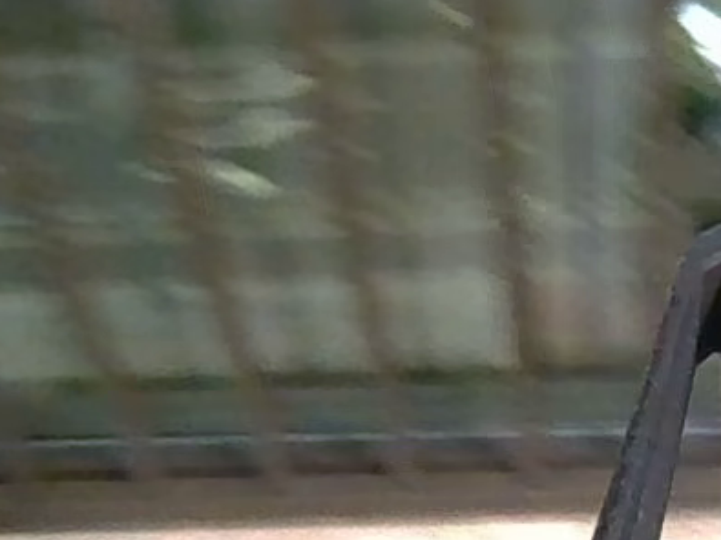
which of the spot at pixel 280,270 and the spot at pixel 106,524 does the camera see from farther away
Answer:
spot at pixel 106,524
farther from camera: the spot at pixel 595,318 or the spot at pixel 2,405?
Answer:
spot at pixel 2,405
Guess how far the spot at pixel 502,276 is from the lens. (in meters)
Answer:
1.053
